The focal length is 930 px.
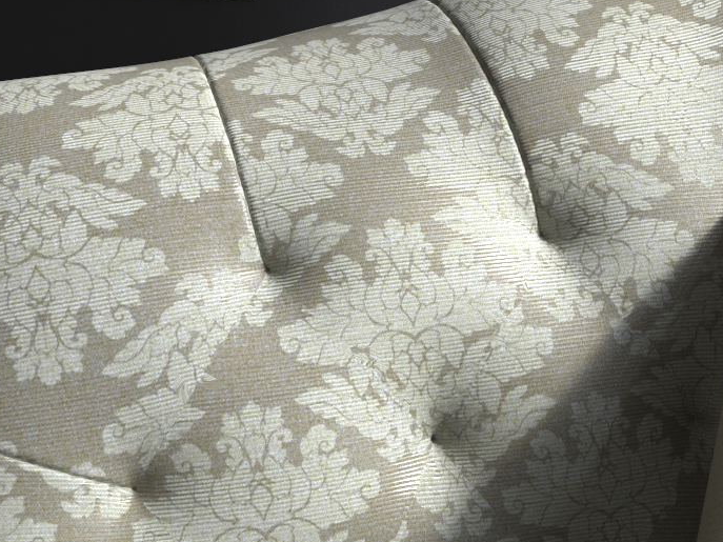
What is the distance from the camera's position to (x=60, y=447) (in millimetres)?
627

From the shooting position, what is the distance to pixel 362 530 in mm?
647

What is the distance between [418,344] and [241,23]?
79.4 inches

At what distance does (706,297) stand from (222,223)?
0.37 m

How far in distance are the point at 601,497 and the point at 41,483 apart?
39cm

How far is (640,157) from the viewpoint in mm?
710

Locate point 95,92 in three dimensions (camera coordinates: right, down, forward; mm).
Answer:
(-205, -138, 746)

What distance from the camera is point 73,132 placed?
71cm

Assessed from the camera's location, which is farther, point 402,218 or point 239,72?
point 239,72

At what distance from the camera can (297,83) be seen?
2.48 ft

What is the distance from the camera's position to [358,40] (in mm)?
806

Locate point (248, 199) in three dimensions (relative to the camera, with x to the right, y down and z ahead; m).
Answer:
(-0.08, -0.05, 0.69)

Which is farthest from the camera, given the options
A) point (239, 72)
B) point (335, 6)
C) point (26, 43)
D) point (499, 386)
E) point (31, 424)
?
point (335, 6)

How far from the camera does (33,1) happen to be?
2429 millimetres

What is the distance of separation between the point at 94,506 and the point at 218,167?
252 millimetres

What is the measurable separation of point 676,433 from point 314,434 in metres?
0.28

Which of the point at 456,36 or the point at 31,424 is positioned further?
the point at 456,36

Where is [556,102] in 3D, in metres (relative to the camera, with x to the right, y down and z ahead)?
(0.15, -0.13, 0.72)

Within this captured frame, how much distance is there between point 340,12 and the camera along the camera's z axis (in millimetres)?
2583

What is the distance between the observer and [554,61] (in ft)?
2.42

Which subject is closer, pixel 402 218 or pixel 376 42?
pixel 402 218

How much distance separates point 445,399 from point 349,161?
0.19m

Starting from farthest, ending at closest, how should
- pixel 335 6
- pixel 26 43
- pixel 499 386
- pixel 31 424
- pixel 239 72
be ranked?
pixel 335 6 → pixel 26 43 → pixel 239 72 → pixel 499 386 → pixel 31 424
